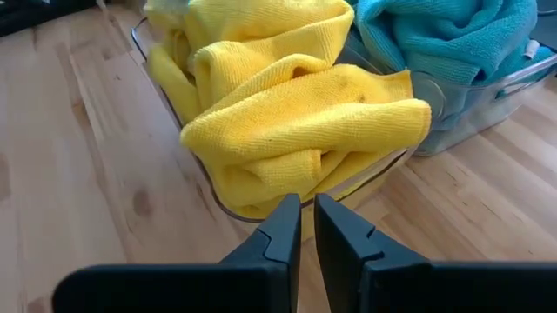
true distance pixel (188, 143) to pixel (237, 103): 0.037 meters
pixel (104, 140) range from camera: 0.339 meters
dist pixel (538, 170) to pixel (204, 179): 0.336 meters
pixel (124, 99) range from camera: 0.376 meters
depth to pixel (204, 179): 0.299 meters
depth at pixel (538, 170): 0.278 meters
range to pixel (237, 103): 0.169 meters
